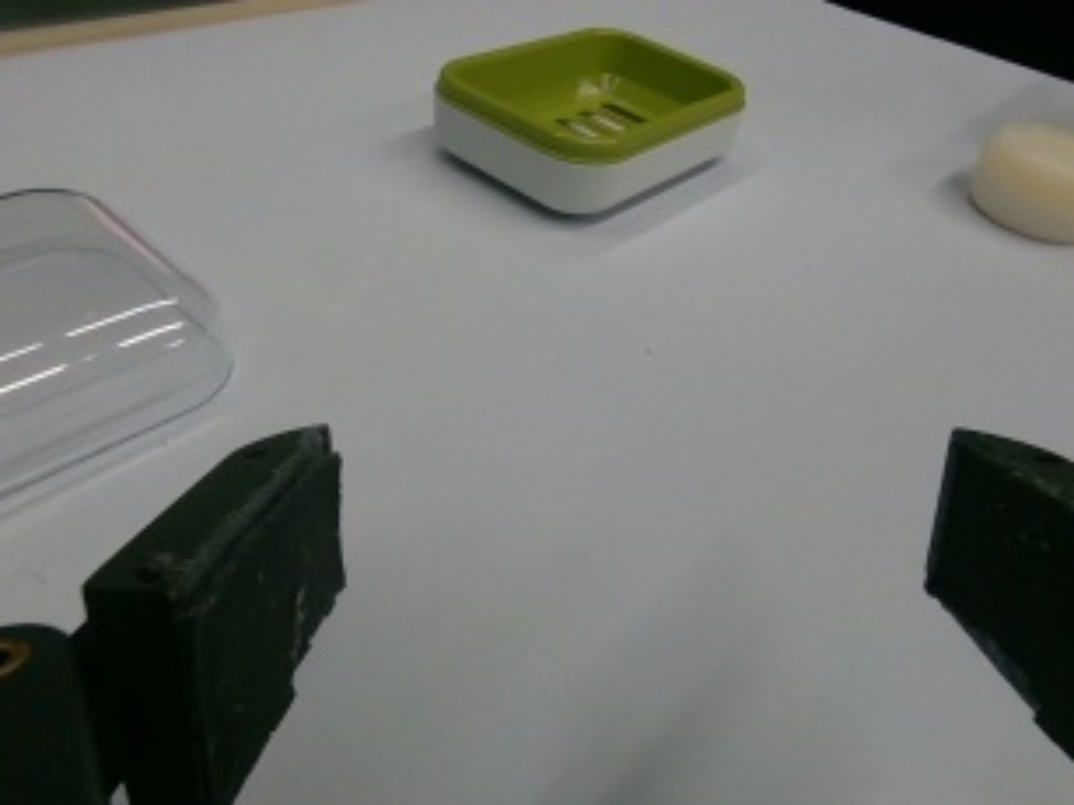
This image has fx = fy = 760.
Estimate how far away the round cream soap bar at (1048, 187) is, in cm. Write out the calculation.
Physical span ≈ 5.3 cm
Opposite edges: (1032, 236), (1067, 130)
Span in pixels = √((1067 − 1032)² + (236 − 130)²) = 112 px
Distance from the camera = focal length × physical span / span in pixels = 760 × 5.3 / 112 = 36.0 cm
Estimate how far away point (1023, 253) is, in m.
0.362
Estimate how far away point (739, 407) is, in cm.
25.1
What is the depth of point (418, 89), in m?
0.387
